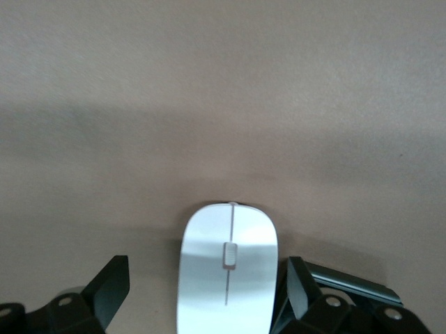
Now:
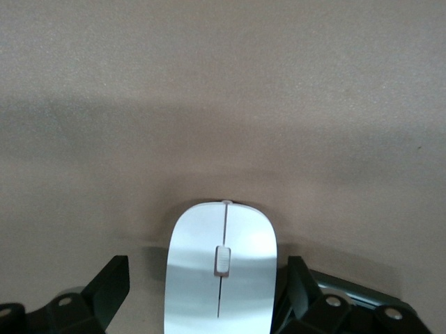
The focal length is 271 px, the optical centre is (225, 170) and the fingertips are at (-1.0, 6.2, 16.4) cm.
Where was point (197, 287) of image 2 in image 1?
[207, 279]
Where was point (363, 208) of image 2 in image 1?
[353, 208]
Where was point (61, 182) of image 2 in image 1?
[83, 186]
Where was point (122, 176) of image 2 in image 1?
[140, 181]
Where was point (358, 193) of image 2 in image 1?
[348, 195]
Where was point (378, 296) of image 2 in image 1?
[366, 284]
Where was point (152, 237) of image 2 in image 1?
[167, 234]
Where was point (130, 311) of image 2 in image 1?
[146, 301]
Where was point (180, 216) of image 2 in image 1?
[192, 216]
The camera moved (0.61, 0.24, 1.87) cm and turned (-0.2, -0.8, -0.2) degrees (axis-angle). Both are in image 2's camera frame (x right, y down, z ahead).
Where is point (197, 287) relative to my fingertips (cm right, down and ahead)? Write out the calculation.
In image 1: (207, 279)
Lens distortion: small, but the shift is too small to rely on once the turn is undone
Depth by eye ≈ 13.5 cm
Right of the camera = (x - centre x) · depth / focal length = (197 - 225) · 13.5 / 271 = -1.4 cm
Down from the camera = (y - centre y) · depth / focal length = (287 - 170) · 13.5 / 271 = 5.8 cm
From the fingertips = (right, down, depth) - fingertips = (-1.4, 5.8, 13.5) - (-1.0, 6.2, 16.4) = (-0.4, -0.4, -2.9) cm
Between the fingers? maybe
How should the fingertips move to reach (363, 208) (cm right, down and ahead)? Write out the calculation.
In image 1: (353, 208)
Lens distortion: small
Without the rotation = (353, 208) rotated by (0.2, 0.8, 0.2) degrees = (357, 208)
Shift in x = 357 - 363 = -6 px, too small to triangulate
Depth by eye ≈ 14.7 cm
Right of the camera = (x - centre x) · depth / focal length = (363 - 225) · 14.7 / 271 = 7.5 cm
Down from the camera = (y - centre y) · depth / focal length = (208 - 170) · 14.7 / 271 = 2.1 cm
From the fingertips = (right, down, depth) - fingertips = (7.5, 2.1, 14.7) - (-1.0, 6.2, 16.4) = (8.5, -4.1, -1.7) cm
Between the fingers? no
